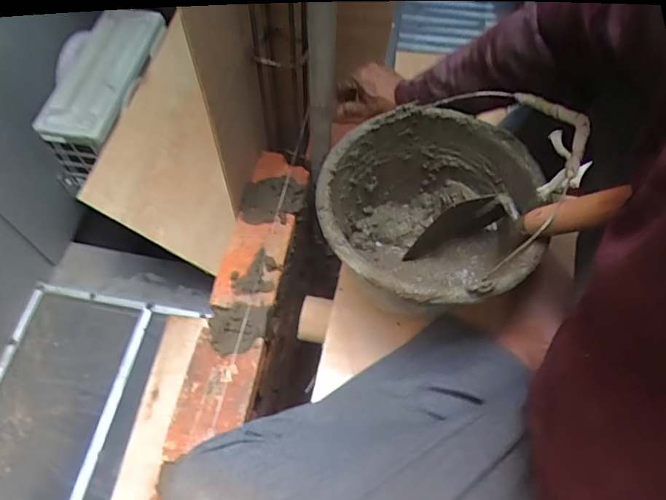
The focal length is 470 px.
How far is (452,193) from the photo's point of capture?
63.3 centimetres

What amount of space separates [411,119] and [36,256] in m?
1.682

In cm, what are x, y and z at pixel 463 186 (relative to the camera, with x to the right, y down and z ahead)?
(17.1, -8.3, 62.4)

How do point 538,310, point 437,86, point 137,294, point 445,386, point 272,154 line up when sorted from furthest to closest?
point 137,294 > point 272,154 > point 437,86 > point 538,310 > point 445,386

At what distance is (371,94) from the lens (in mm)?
754

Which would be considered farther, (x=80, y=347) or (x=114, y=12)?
(x=80, y=347)

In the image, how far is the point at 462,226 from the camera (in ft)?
1.831

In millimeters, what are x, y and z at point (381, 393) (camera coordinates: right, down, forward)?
(50, 148, 488)

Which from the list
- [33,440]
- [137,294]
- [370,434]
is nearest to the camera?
[370,434]

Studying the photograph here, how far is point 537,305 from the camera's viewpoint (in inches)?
22.23

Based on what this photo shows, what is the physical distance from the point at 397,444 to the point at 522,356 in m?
0.211

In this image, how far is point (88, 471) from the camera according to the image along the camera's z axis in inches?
66.04

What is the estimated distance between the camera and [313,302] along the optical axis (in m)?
0.636

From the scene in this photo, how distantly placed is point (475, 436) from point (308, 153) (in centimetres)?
61.6

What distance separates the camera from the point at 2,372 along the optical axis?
1.743 m

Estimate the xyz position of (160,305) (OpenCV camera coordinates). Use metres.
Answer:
(-0.692, 0.224, 1.906)

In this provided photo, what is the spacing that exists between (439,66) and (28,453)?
1835 mm

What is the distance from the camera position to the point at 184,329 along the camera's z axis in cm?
188.4

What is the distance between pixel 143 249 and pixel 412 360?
1.771 meters

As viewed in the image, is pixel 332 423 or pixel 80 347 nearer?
pixel 332 423

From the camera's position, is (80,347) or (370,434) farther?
(80,347)

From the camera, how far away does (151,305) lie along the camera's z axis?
190.6cm

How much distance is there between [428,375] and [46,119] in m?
1.339
